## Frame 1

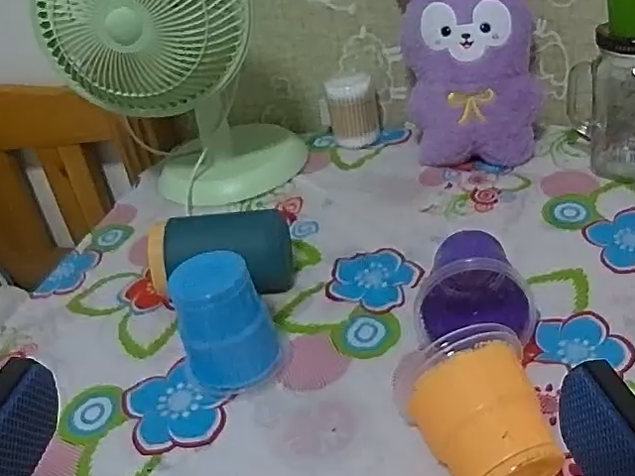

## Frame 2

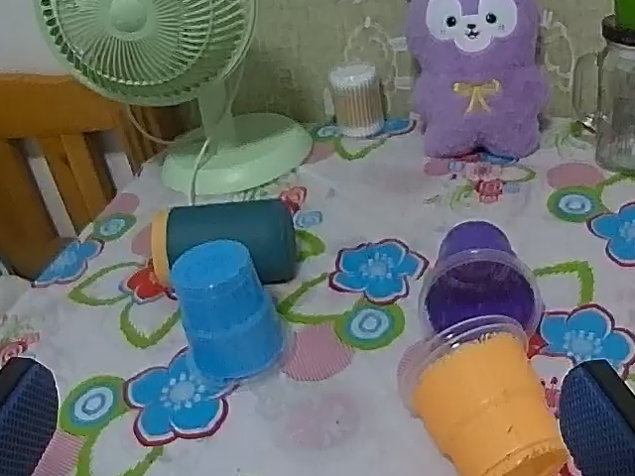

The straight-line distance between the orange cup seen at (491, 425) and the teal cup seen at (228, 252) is 20 centimeters.
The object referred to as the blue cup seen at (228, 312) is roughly 9 centimeters long.
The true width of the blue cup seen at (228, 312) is 6 centimeters.
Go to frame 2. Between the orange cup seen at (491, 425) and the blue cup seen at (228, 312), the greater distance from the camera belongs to the blue cup.
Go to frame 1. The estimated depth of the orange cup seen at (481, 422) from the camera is 27 centimeters.
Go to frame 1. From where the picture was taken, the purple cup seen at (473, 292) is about 38 centimeters away.
